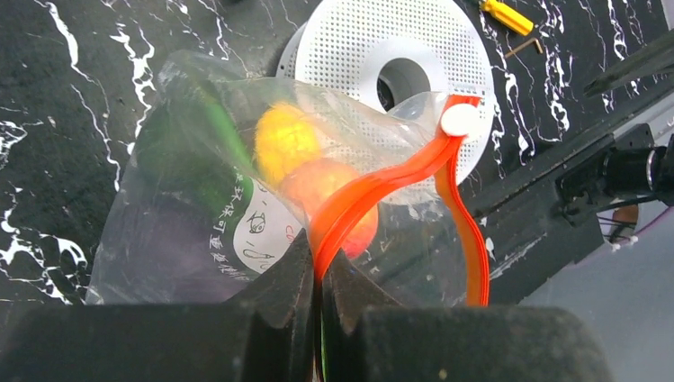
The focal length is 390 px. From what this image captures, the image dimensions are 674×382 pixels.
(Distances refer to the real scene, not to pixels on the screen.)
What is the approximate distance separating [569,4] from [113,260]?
607 millimetres

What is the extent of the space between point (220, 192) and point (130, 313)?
10.12 inches

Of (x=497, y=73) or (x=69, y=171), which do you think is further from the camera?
(x=497, y=73)

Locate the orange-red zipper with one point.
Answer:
(372, 194)

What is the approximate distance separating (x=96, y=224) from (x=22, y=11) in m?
0.17

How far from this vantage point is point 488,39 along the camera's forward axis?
45.9 cm

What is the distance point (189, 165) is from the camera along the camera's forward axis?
0.951 ft

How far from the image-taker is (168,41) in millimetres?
320

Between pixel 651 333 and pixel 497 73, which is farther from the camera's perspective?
pixel 651 333

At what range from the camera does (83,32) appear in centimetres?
29.5

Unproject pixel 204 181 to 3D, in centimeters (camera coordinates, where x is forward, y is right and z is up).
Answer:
(28.5, -9.8, 0.7)

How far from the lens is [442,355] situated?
0.102ft

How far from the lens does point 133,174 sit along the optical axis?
1.004 ft

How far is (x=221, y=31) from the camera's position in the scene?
0.34 metres

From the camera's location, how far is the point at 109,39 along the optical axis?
0.992ft

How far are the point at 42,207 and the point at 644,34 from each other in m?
0.78

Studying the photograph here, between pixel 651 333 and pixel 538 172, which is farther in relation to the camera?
pixel 651 333

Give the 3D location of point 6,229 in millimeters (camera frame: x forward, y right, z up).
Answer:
(277, -245, -29)
